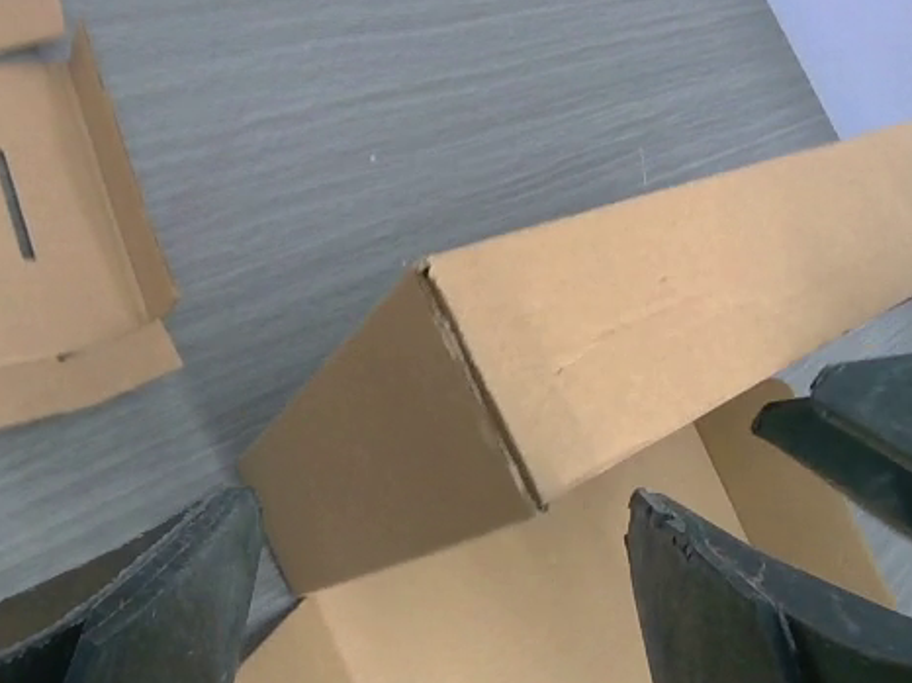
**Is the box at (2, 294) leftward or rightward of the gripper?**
Left

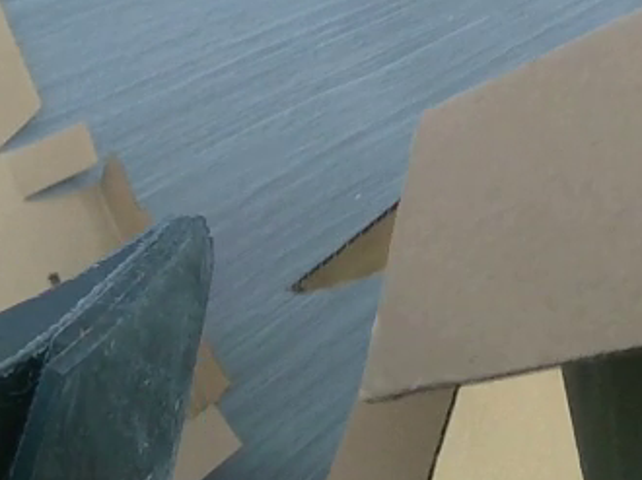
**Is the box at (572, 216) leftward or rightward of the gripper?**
Right

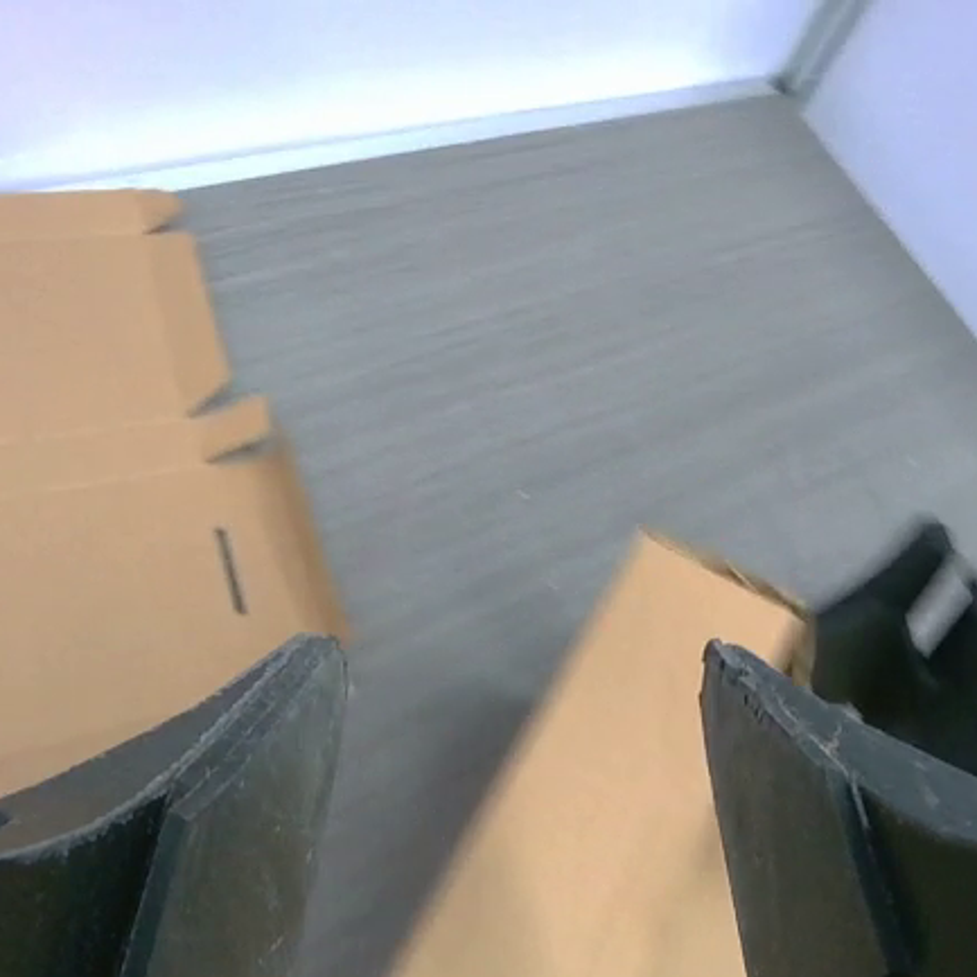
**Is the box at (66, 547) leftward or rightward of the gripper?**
Left

